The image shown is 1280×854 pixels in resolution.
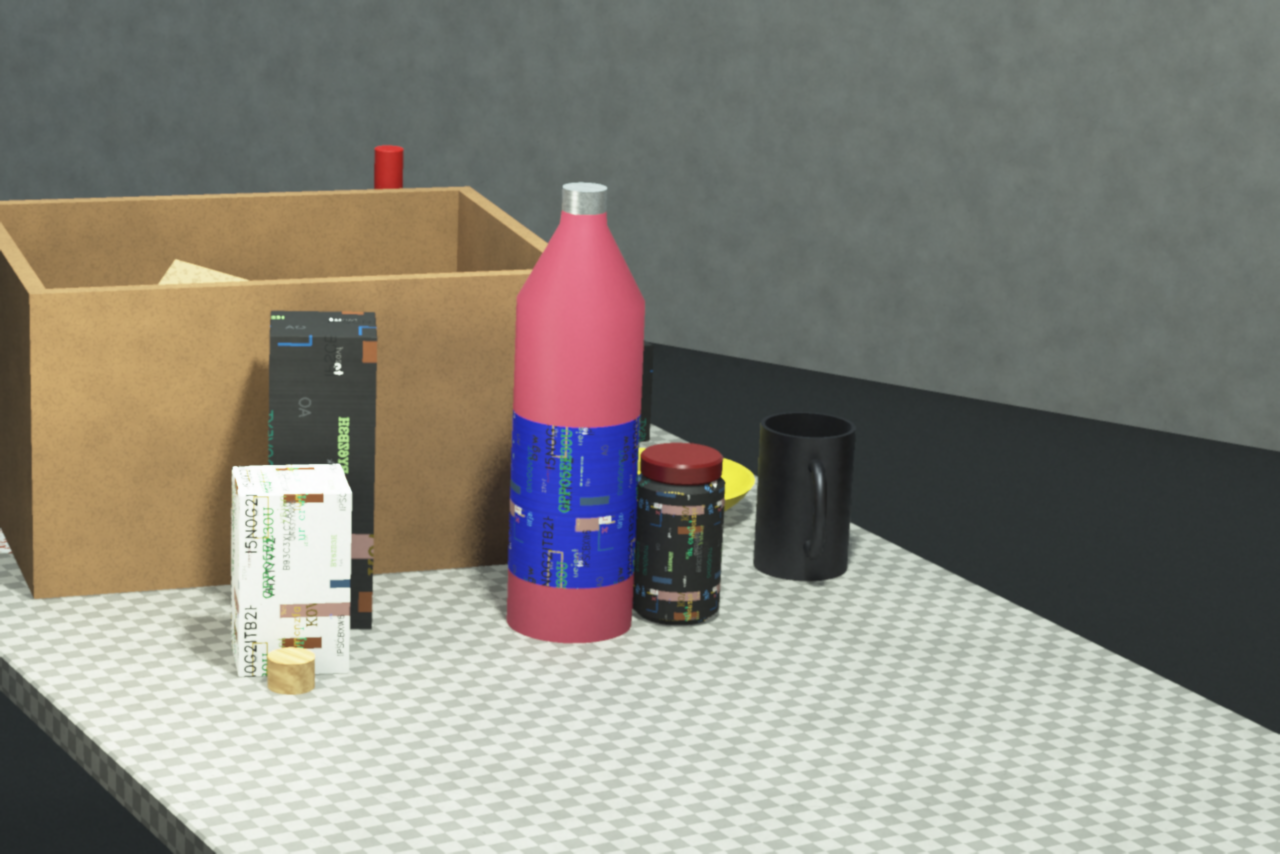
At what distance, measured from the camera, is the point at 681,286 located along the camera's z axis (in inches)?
223.15

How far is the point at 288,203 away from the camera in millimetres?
2454

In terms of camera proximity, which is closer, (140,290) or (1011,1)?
(140,290)

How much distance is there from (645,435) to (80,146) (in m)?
3.854

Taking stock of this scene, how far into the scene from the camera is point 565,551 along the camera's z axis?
2115 mm

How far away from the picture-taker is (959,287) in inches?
212.85

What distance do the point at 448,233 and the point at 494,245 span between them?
103 mm

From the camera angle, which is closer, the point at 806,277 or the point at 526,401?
the point at 526,401

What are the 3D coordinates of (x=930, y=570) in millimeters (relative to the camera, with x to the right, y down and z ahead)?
(217, 107, 2317)

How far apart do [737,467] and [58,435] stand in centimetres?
56.9

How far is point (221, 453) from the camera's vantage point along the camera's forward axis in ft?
7.182

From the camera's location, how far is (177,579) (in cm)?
220.4

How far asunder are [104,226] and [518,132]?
132.90 inches

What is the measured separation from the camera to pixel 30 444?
2147 millimetres

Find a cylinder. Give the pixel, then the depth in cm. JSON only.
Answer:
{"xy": [291, 671], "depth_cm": 201.4}

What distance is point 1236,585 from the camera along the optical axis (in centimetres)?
451.2

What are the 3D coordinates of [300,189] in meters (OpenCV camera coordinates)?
(-0.660, -0.461, 6.019)

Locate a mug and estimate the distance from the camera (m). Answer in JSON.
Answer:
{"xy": [804, 496], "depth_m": 2.262}
